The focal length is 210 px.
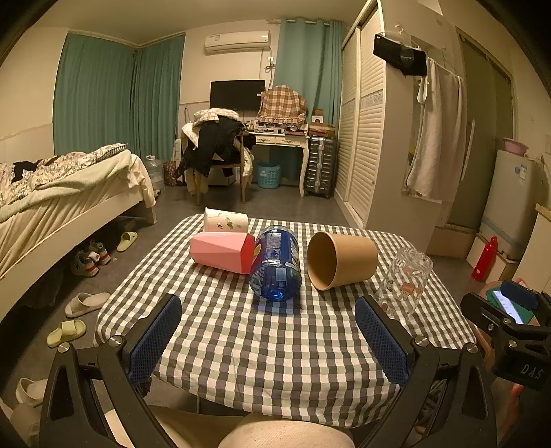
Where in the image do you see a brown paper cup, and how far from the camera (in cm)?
(339,260), 26.2 cm

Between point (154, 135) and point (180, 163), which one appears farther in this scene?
point (154, 135)

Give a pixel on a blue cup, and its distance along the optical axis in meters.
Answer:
(276,264), 0.254 meters

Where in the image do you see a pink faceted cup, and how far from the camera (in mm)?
[222,252], 304 mm

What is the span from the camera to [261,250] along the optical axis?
290 millimetres

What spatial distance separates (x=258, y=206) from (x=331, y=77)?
77.69 inches

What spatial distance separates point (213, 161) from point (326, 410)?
1.997 m

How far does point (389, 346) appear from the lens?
68mm

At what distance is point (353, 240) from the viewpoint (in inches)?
11.14

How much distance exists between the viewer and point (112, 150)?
103.1 centimetres

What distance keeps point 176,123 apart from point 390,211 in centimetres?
305.9

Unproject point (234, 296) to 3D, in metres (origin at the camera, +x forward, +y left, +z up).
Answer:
(0.288, 0.046, -0.085)

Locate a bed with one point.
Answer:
(52, 193)

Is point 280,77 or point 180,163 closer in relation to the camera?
point 180,163

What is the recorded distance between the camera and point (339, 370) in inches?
7.22

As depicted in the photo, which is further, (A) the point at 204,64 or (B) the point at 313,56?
(A) the point at 204,64

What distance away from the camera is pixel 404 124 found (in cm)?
98.3

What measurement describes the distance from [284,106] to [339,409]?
2.758m

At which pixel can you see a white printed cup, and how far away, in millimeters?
[226, 220], 383 millimeters

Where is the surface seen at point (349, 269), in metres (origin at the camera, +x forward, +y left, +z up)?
(0.270, -0.110, -0.045)

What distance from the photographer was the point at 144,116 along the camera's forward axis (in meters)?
2.665

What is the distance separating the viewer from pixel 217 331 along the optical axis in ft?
0.745
